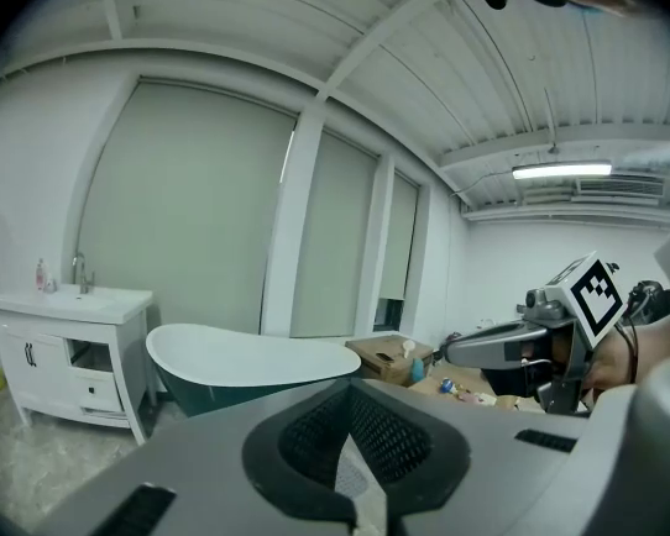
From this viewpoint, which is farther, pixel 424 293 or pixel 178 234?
pixel 424 293

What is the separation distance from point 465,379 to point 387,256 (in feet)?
5.320

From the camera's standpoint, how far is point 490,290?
2.698 meters

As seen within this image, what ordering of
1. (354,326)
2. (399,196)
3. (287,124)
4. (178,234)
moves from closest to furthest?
(178,234) < (287,124) < (354,326) < (399,196)

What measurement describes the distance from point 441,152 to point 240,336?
3.095 m

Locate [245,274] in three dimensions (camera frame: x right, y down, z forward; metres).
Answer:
(-0.715, 0.046, 1.420)

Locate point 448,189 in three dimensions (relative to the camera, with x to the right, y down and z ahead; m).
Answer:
(1.860, -1.350, 2.723)

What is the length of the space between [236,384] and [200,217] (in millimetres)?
1202

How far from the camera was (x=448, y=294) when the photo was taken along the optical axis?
2.795 m

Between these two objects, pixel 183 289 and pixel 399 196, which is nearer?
pixel 183 289

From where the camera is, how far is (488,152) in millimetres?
1592

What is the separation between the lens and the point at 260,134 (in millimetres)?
1411

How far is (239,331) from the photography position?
4.573ft

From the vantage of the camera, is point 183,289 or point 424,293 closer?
point 183,289

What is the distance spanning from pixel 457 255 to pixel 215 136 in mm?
3662

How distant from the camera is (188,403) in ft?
1.829

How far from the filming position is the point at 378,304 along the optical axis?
8.431 feet

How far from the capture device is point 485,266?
9.291 feet

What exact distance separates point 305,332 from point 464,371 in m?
1.399

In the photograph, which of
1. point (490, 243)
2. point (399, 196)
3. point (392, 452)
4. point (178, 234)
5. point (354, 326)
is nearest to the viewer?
point (392, 452)

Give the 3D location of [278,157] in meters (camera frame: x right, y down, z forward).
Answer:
(-0.499, -0.982, 1.517)

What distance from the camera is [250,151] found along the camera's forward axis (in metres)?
1.385

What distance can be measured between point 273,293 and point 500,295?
354.0 cm
